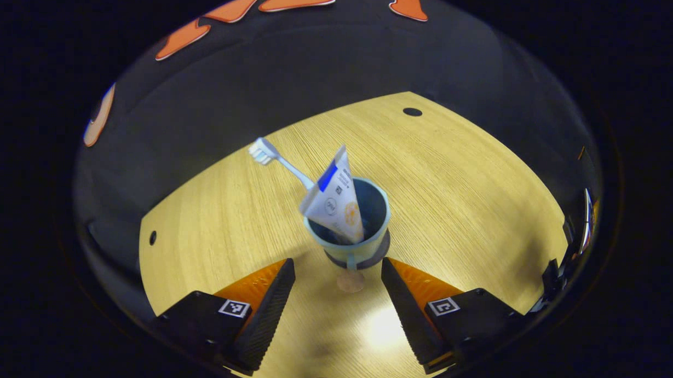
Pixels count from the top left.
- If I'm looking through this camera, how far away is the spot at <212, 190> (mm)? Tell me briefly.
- Estimated at 320 millimeters.
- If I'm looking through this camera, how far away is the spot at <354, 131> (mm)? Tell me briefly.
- Estimated at 345 millimeters.
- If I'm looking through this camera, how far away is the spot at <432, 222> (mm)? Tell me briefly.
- Estimated at 212 millimeters.
